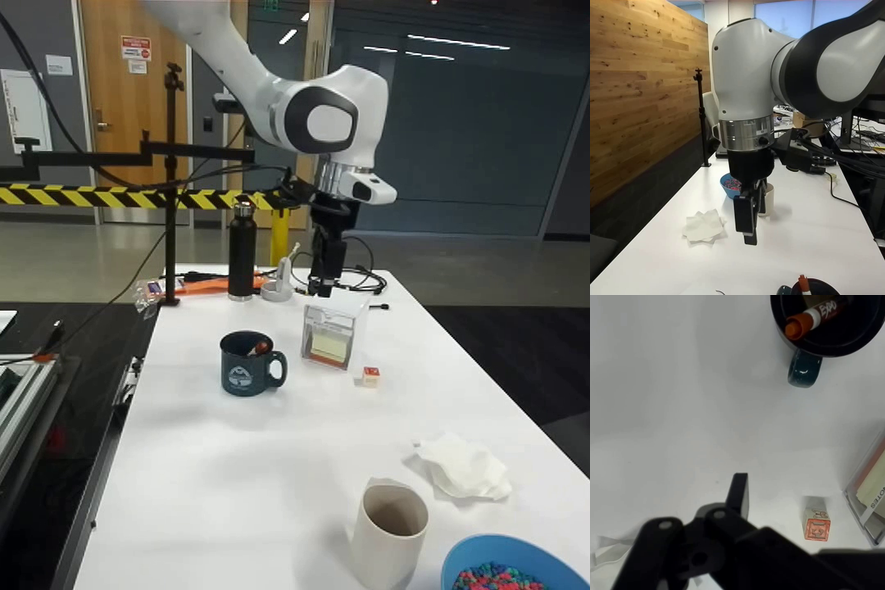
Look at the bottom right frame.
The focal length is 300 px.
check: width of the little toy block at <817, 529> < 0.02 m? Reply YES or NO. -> NO
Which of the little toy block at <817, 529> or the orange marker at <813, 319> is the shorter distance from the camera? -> the orange marker
